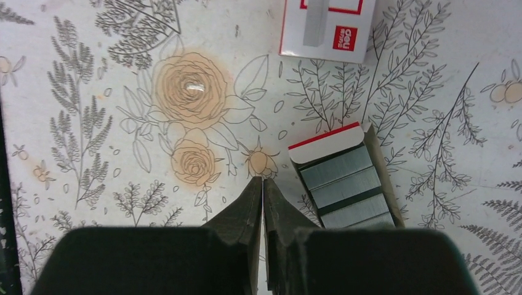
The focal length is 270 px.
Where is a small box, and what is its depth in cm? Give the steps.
Location: (327, 24)
Endpoints: (283, 22), (368, 32)
Size in the image = √((368 - 283)² + (32 - 22)²) = 86 px
Actual size ≈ 3.8 cm
Depth = focal length × actual size / size in the image = 270 × 3.8 / 86 = 11.9 cm
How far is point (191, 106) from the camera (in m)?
0.144
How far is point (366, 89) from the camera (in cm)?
13.6
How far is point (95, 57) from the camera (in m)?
0.139
